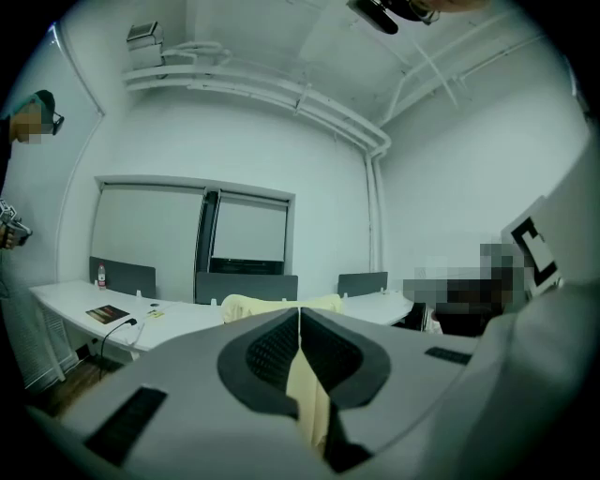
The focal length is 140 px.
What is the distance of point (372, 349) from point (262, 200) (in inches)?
56.53

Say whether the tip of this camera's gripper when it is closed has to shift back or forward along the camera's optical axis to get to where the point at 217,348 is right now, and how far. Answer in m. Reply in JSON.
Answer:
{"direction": "back", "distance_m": 0.052}

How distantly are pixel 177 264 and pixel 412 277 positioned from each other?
94.88 inches

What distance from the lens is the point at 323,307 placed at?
12.64 inches

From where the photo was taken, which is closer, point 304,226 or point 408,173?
point 304,226

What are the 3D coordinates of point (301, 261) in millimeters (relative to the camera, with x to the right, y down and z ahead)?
(17, 205, 1276)

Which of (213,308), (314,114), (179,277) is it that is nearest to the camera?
(213,308)

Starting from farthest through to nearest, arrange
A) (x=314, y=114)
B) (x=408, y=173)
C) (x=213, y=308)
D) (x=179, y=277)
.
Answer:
(x=408, y=173) > (x=314, y=114) > (x=179, y=277) > (x=213, y=308)

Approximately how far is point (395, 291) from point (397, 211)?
3.383 ft

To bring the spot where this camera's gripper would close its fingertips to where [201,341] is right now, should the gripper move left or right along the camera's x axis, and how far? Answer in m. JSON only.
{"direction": "left", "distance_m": 0.064}

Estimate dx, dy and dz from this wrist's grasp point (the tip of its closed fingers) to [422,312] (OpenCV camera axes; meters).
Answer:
(0.868, 0.477, 0.644)

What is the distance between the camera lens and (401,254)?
1540 millimetres

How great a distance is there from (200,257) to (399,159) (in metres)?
2.679

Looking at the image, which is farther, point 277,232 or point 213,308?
point 277,232

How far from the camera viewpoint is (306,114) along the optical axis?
131.0 centimetres

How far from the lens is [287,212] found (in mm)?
1474

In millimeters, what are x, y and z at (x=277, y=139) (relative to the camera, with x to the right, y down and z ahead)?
(-232, -1071, 1332)

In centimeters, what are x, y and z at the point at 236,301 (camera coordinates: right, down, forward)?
(-14.8, 14.8, 30.1)

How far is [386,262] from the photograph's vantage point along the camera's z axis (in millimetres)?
1643

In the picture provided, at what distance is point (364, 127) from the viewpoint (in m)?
1.714

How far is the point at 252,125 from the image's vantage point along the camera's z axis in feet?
4.052

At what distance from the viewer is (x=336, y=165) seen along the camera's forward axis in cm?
159.6

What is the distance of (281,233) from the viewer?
1.431 metres

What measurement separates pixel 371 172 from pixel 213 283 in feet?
7.489

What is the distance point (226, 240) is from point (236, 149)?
2.851 ft

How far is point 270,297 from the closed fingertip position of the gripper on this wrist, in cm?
107.1

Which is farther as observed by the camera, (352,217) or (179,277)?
(352,217)
